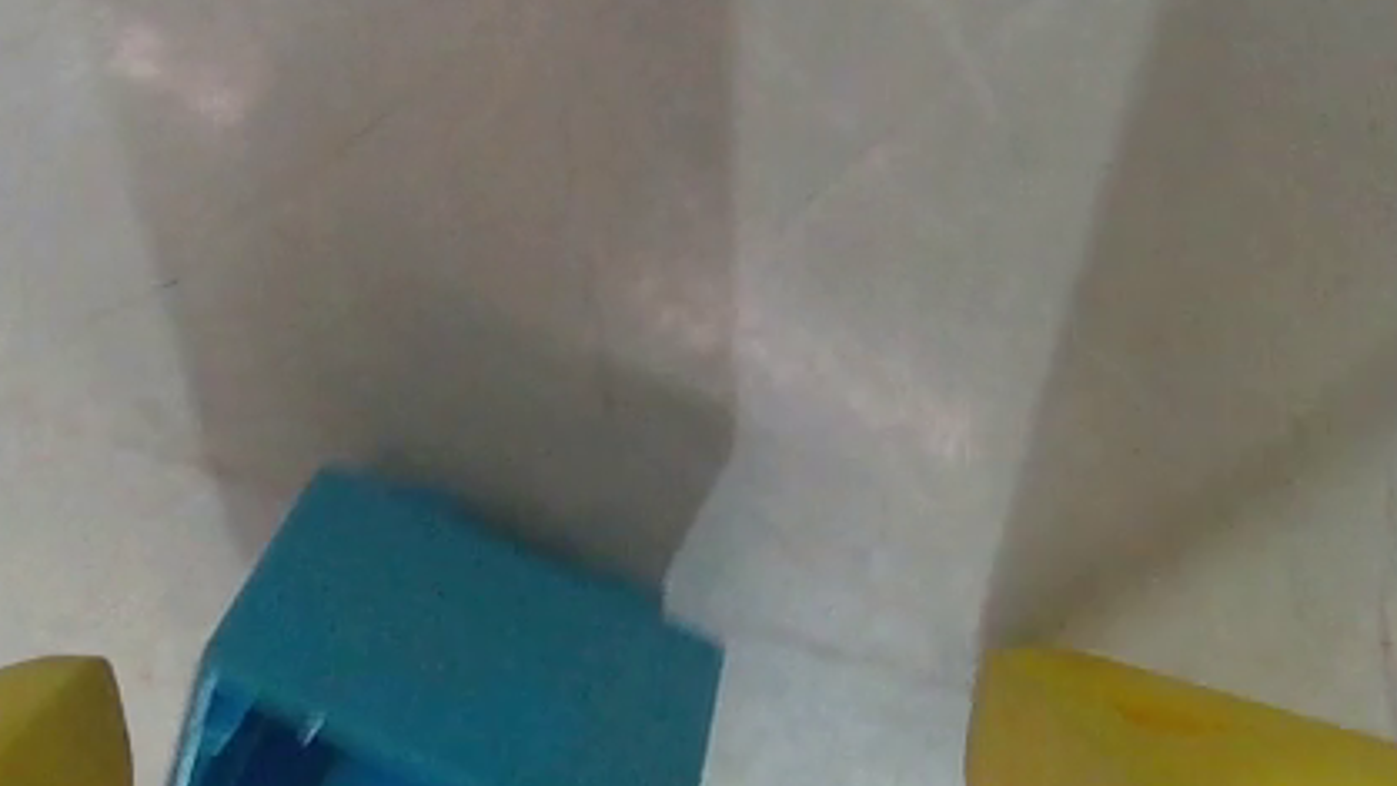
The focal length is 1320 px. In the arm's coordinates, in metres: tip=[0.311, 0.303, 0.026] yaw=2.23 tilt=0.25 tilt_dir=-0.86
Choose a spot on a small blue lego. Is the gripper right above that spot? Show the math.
Small blue lego: at (439, 740)
Going straight down, the gripper lands at: (543, 721)
Error right in the image ≈ -0.004 m
Error up in the image ≈ 0.007 m
Image right, in the arm's axes = (cos(yaw), sin(yaw)) = (cos(2.23), sin(2.23)) = (-0.612, 0.790)
Image up, in the arm's axes = (-sin(yaw), cos(yaw)) = (-0.790, -0.612)
Move = error right · image right + error up · image up = -0.004 · (-0.612, 0.790) + 0.007 · (-0.790, -0.612) = (-0.003, -0.007) m
Goal = tip + move = (0.311, 0.303) + (-0.003, -0.007) = (0.308, 0.296) m
Distance to move = √((-0.003)² + (-0.007)²) = 0.008 m
Lined up (within 0.02 m)? 0.008 < 0.02, so yes
